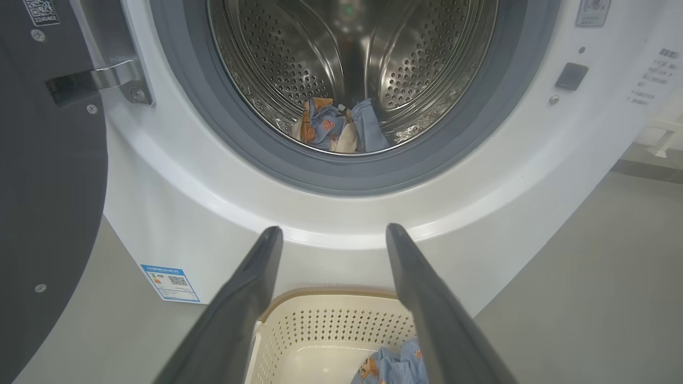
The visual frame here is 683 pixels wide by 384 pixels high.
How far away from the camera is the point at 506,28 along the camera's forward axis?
209mm

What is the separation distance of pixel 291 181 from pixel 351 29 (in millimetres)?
319

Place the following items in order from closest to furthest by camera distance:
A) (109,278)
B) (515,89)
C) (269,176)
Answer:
1. (515,89)
2. (269,176)
3. (109,278)

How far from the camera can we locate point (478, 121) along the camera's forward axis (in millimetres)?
247

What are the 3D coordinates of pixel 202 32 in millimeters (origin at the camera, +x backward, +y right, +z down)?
(-217, -121, -135)

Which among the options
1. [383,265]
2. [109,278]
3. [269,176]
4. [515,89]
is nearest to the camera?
[515,89]

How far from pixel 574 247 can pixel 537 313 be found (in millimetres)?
293

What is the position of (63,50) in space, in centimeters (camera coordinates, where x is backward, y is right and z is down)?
(-15.8, -18.5, -9.2)

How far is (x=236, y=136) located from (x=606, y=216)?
1107mm

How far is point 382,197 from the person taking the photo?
30.9cm

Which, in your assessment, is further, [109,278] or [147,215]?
[109,278]

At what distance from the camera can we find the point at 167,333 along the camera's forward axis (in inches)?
16.34

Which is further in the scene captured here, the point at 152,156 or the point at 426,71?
the point at 426,71

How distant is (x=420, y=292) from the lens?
2.89 inches

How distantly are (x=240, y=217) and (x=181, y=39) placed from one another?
192mm

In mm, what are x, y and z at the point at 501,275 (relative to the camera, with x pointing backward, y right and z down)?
(-377, 233, 130)

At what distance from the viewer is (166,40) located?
0.663ft

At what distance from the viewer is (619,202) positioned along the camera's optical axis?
86.4cm

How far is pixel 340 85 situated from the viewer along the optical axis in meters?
0.481

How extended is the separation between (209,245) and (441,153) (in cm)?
30.4

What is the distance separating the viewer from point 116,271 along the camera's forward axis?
0.484m

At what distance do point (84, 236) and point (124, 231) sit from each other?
13.8cm

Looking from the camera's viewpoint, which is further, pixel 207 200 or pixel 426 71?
pixel 426 71
